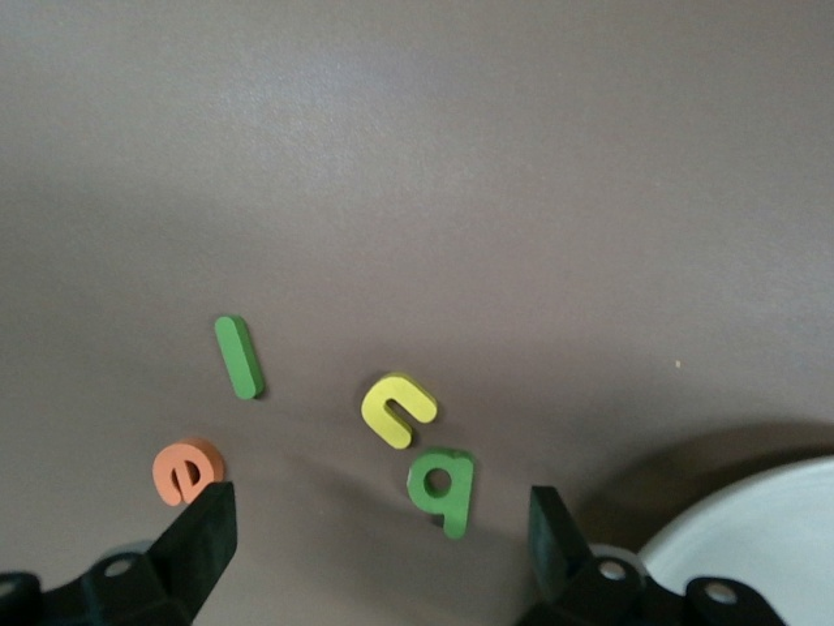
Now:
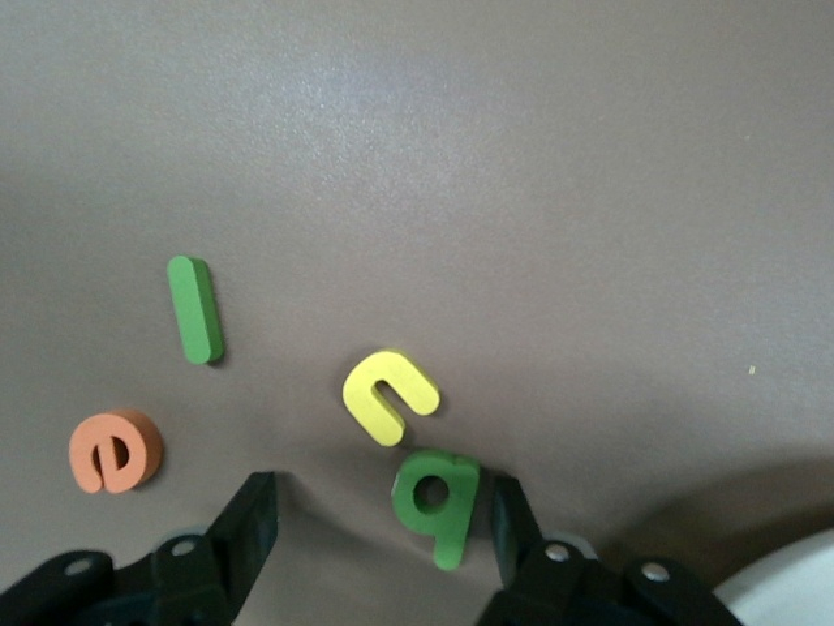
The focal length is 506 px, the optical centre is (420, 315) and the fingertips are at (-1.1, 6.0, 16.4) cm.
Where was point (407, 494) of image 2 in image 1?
[419, 484]
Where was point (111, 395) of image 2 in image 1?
[180, 428]
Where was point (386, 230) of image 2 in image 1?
[386, 265]
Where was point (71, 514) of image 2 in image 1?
[158, 523]
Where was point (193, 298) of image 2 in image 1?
[237, 348]
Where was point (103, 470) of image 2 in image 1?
[181, 487]
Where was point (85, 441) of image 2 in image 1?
[164, 466]
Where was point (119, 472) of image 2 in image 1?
[193, 488]
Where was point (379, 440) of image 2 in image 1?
[394, 445]
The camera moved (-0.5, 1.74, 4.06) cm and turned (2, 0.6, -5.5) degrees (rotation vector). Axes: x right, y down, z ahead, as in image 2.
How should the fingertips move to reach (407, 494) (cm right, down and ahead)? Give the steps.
Match in image 1: (419, 484)
Lens distortion: small
Without the rotation = (419, 484) rotated by (-2, -0.6, 5.5) degrees = (396, 503)
Shift in x = 396 − 407 = -11 px
Pixels from centre = 396 − 420 = -24 px
Depth = (focal length × move right − pixels from centre × move ahead) / shift = (506 × (-0.5) − (-24) × 4.06) / (-11) = (-253 − (-97.44)) / (-11) = -155.56 / (-11) = 14.1 cm
Right of the camera = (x − centre x) × depth / focal length = (407 − 420) × 14.1 / 506 = -0.4 cm
Down from the camera = (y − centre y) × depth / focal length = (494 − 315) × 14.1 / 506 = 5.0 cm
From the fingertips = (right, down, depth) − fingertips = (-0.4, 5.0, 14.1) − (-1.1, 6.0, 16.4) = (0.7, -1.0, -2.3) cm
Would the fingertips close on that exact spot? maybe
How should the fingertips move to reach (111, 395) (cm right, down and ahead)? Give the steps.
Match in image 1: (180, 428)
Lens distortion: small
Without the rotation = (180, 428) rotated by (-2, -0.6, 5.5) degrees = (161, 423)
Shift in x = 161 − 111 = 50 px
Pixels from centre = 161 − 420 = -259 px
Depth = (focal length × move right − pixels from centre × move ahead) / shift = (506 × (-0.5) − (-259) × 4.06) / 50 = (-253 − (-1051.54)) / 50 = 798.54 / 50 = 16.0 cm
Right of the camera = (x − centre x) × depth / focal length = (111 − 420) × 16.0 / 506 = -9.8 cm
Down from the camera = (y − centre y) × depth / focal length = (395 − 315) × 16.0 / 506 = 2.5 cm
From the fingertips = (right, down, depth) − fingertips = (-9.8, 2.5, 16.0) − (-1.1, 6.0, 16.4) = (-8.7, -3.5, -0.4) cm
Would the fingertips close on that exact spot? no
